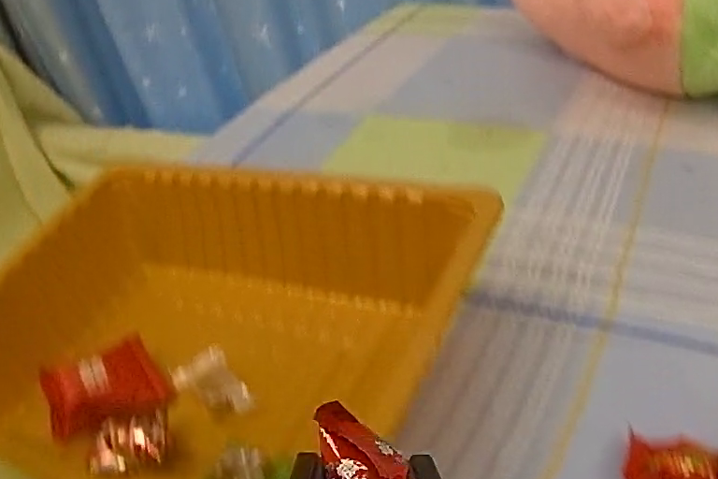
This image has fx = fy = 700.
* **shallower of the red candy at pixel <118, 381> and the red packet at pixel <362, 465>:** the red packet
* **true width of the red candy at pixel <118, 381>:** 33 millimetres
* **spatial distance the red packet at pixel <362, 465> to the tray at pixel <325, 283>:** 269 millimetres
